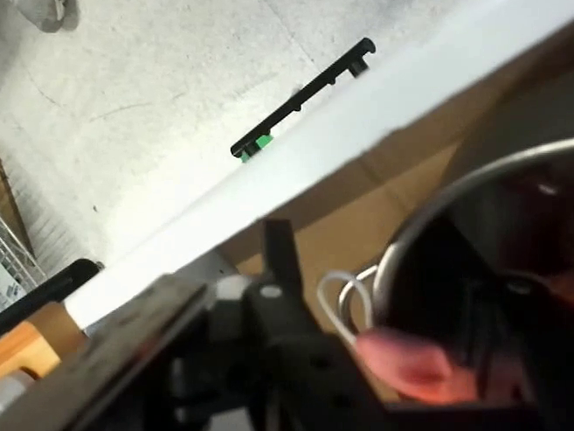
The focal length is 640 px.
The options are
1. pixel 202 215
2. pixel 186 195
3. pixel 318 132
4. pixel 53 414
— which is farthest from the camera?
pixel 186 195

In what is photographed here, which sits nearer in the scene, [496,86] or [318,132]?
[318,132]

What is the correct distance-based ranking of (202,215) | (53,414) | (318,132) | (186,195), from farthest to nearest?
(186,195) > (202,215) > (318,132) > (53,414)

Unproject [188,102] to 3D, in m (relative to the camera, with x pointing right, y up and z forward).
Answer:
(-0.145, 0.166, 0.930)

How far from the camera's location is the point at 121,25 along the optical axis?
3.006ft

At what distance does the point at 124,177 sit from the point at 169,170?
0.382ft

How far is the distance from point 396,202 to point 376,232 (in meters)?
0.016

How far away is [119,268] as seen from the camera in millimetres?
197

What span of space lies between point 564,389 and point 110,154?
106.0cm

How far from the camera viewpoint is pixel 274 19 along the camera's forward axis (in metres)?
0.783

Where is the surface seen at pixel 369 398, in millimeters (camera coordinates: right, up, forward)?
(11, -25, 89)

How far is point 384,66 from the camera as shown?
0.397 feet

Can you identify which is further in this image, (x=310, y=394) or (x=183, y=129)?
(x=183, y=129)

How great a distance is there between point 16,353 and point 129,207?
0.925 metres

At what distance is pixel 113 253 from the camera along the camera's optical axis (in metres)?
1.237

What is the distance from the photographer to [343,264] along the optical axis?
0.245 meters

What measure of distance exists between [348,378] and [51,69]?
107.1cm

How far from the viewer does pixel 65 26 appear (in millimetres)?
978

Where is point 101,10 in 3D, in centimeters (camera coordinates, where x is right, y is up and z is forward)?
(-27.2, 30.2, 92.0)

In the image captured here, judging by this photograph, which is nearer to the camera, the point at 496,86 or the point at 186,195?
the point at 496,86

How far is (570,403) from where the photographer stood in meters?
0.089

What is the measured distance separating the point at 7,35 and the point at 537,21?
44.17 inches

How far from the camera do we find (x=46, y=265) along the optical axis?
1.394 meters
